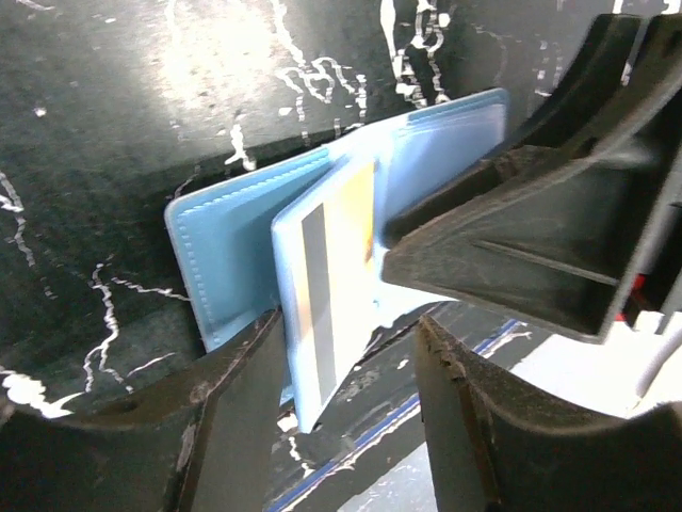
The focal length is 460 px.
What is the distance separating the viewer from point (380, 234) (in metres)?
0.194

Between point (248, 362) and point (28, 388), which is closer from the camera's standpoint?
point (248, 362)

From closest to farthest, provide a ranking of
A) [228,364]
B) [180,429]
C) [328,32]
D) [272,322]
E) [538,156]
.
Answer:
[180,429], [228,364], [272,322], [328,32], [538,156]

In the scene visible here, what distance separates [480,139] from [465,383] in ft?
0.465

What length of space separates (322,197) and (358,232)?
30 millimetres

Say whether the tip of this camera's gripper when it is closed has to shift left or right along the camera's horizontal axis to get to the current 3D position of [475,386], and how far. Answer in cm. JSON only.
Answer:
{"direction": "right", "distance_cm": 2.3}

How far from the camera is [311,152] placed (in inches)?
6.34

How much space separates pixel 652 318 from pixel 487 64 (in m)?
0.119

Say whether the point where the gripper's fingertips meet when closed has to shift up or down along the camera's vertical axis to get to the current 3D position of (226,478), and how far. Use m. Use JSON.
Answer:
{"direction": "down", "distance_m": 0.020}

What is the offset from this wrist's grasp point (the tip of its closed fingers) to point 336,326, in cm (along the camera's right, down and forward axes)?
(-0.4, 1.0, 3.9)

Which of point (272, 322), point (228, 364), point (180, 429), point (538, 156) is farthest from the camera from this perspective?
point (538, 156)

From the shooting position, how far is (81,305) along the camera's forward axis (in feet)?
0.472

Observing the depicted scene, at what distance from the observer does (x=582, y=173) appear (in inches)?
5.62

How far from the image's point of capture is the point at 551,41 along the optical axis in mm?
209

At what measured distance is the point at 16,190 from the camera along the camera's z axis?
0.395 feet

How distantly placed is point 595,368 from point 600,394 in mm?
97

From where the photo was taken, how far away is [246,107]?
14.4 cm

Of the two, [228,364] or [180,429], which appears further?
[228,364]

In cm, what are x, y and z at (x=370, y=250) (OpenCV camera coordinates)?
(1.2, -0.2, 19.3)

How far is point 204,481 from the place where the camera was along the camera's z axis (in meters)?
0.069

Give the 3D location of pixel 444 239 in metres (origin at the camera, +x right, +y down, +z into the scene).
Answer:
(0.037, -0.006, 0.163)

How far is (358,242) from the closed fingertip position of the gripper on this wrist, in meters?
0.042

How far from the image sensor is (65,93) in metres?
0.117

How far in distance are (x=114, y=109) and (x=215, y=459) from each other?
96 millimetres

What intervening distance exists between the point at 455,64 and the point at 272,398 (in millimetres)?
145

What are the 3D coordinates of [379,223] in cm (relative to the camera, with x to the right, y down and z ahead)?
(1.6, -1.3, 19.1)
